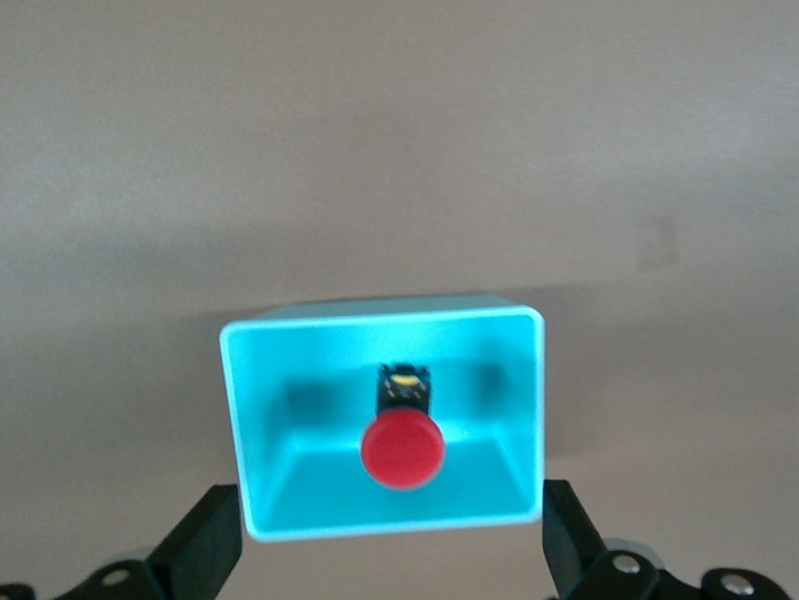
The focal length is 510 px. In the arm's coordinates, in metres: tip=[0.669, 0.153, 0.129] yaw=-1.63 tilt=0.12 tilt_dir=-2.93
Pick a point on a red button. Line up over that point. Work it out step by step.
Red button: at (403, 451)
Going straight down, the gripper lands at: (399, 399)
Error right in the image ~ 0.001 m
Error up in the image ~ -0.017 m
Image right, in the arm's axes = (cos(yaw), sin(yaw)) = (cos(-1.63), sin(-1.63)) = (-0.059, -0.998)
Image up, in the arm's axes = (-sin(yaw), cos(yaw)) = (0.998, -0.059)
Move = error right * image right + error up * image up = 0.001 * (-0.059, -0.998) + (-0.017) * (0.998, -0.059) = (-0.017, 0.000) m
New position = tip + move = (0.669, 0.153) + (-0.017, 0.000) = (0.652, 0.153) m
Distance to move = sqrt((-0.017)**2 + 0.000**2) = 0.017 m
Already lined up (within 0.02 m)? 0.017 < 0.02, so yes
